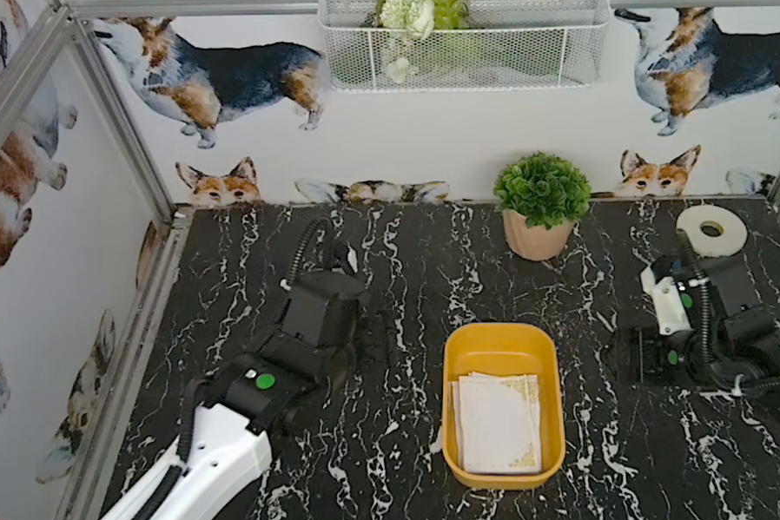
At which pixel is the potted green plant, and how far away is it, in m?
(539, 195), 1.012 m
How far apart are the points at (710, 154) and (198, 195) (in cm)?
97.4
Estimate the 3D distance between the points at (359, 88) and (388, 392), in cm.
45.2
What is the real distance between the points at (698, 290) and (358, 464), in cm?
53.8
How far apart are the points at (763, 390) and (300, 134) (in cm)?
86.6
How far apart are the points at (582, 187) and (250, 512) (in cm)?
68.5
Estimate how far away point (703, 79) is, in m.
1.094
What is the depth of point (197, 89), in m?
1.075
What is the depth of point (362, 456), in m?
0.923
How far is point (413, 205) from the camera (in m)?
1.258
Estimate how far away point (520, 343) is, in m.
0.975
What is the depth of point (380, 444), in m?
0.933
